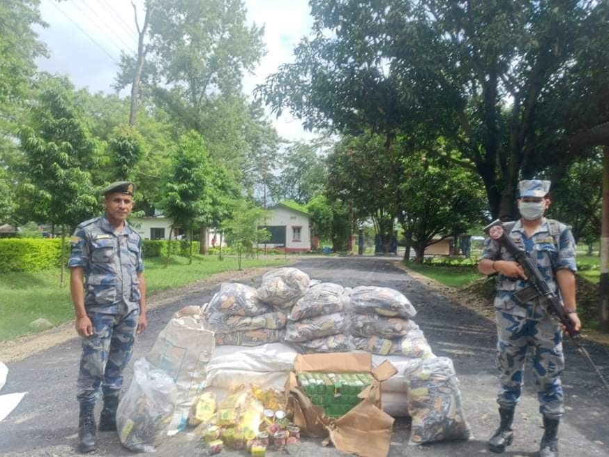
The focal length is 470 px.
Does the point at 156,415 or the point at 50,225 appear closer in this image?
the point at 156,415

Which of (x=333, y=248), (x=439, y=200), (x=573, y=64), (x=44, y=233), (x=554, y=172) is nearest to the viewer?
(x=573, y=64)

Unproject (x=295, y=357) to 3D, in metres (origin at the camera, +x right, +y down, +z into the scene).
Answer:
(-0.08, 1.09, 3.92)

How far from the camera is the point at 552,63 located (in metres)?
9.47

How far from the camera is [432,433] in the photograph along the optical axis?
340 cm

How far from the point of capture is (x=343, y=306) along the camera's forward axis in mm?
4257

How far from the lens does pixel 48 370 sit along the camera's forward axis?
210 inches

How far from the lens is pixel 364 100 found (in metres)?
10.5

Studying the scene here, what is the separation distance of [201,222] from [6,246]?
878 cm

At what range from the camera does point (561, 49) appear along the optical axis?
8943mm

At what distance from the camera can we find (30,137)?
1197cm

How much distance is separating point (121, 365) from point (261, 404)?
1.15 meters

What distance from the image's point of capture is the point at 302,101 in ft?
35.8

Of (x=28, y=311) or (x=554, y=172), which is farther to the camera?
(x=554, y=172)

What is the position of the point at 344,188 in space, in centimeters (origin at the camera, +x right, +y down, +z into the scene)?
(229, -229, 2682)

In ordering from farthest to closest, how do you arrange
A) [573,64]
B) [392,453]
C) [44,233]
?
1. [44,233]
2. [573,64]
3. [392,453]

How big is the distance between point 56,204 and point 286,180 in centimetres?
4500

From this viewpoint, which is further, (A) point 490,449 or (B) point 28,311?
(B) point 28,311

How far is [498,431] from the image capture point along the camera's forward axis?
340cm

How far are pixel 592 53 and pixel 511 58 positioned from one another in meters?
1.88

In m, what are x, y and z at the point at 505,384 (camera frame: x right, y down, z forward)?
(1.48, 1.15, 3.45)

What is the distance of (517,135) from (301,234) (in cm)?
3415

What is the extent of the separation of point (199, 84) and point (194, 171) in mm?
13066
